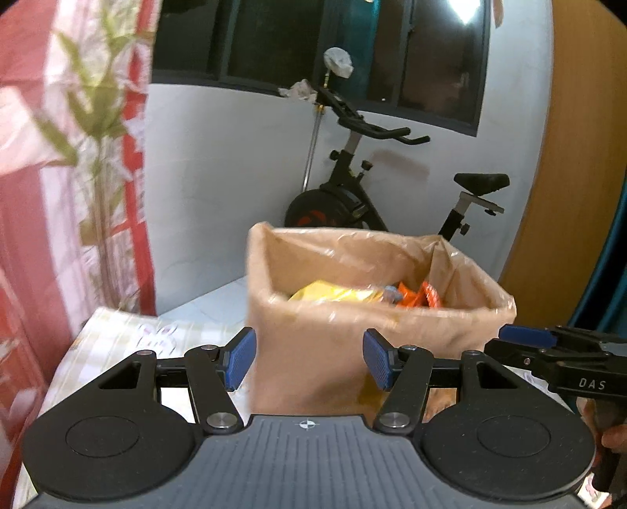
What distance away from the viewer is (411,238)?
1.404 ft

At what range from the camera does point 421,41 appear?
1192 mm

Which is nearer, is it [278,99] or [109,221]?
[109,221]

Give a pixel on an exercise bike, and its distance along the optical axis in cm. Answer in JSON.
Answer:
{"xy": [341, 175], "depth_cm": 132.8}

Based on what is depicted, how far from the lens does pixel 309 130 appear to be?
5.155 feet

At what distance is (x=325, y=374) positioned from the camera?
25.5 cm

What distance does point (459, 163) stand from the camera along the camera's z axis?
121.0 centimetres

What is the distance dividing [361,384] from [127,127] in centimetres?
67.4

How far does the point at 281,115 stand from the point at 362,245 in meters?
1.220

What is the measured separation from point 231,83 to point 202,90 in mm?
237

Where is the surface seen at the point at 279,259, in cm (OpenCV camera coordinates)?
(-3.9, -0.6, 39.6)

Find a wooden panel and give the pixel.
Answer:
[564, 156]

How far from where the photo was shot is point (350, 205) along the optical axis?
4.349 ft

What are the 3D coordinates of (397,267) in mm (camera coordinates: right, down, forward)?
(138, 5, 440)

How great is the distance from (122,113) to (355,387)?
668 millimetres

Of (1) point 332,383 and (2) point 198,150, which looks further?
(2) point 198,150

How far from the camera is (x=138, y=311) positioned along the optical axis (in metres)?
0.694

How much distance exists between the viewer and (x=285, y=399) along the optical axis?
0.268 metres

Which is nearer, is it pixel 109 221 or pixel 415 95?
pixel 109 221
